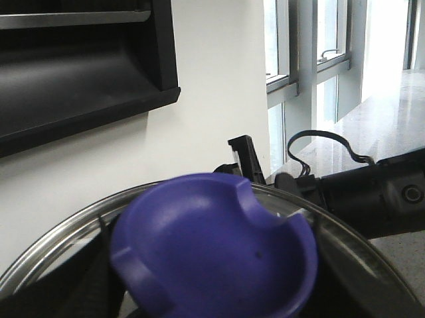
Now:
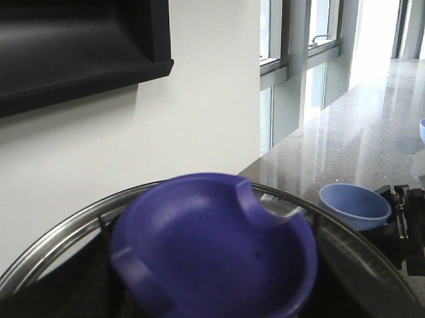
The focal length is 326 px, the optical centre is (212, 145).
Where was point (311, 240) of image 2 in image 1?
on the gripper
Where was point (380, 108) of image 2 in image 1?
[393, 121]
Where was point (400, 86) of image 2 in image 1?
[412, 98]
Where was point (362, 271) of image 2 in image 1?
on the gripper
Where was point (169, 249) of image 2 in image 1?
moved
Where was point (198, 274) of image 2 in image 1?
moved
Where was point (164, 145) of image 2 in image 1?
[175, 167]
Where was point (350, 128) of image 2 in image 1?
[362, 142]
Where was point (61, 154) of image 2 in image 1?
[77, 180]
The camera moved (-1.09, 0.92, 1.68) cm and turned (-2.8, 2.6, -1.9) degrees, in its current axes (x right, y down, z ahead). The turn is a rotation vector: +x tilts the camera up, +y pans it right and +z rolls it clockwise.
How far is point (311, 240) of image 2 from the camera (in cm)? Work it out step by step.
Match in image 1: it moves with the camera, so can't triangulate
Depth by eye: about 10.1 cm
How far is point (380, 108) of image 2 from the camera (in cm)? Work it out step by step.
Match in image 1: (393, 121)
Lens distortion: small
With the camera's turn undone = (393, 121) rotated by (2.8, -2.6, 1.9) degrees = (376, 111)
Parallax in x = 376 - 380 = -4 px, too small to triangulate
Depth by eye: about 120.5 cm
